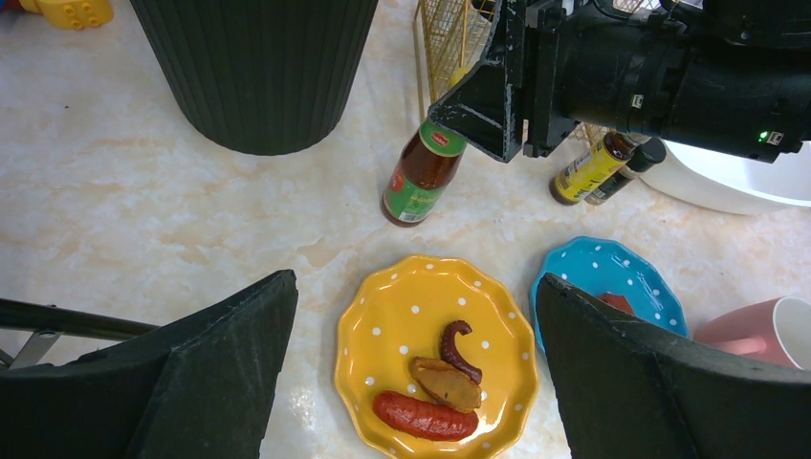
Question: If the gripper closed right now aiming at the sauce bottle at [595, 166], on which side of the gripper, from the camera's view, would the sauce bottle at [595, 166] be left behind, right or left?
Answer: Right

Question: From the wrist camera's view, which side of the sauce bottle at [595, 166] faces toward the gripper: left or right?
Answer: Left

